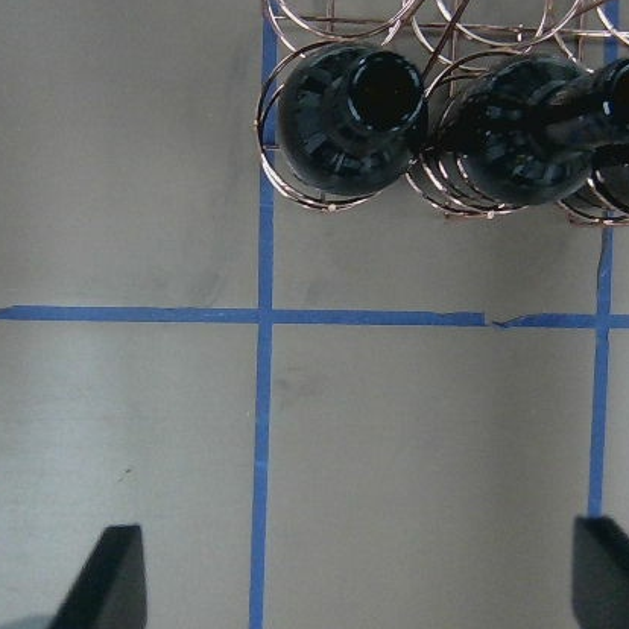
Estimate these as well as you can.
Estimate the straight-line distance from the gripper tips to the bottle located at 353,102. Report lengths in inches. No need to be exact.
6 in
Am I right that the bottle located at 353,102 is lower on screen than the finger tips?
no
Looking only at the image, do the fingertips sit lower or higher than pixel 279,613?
higher
